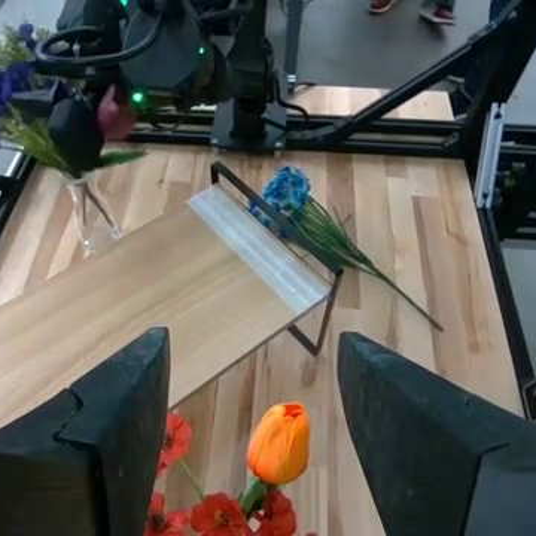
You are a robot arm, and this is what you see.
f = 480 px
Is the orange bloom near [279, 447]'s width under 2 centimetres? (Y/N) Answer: N
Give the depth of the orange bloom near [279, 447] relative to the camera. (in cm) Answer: 25.6 centimetres
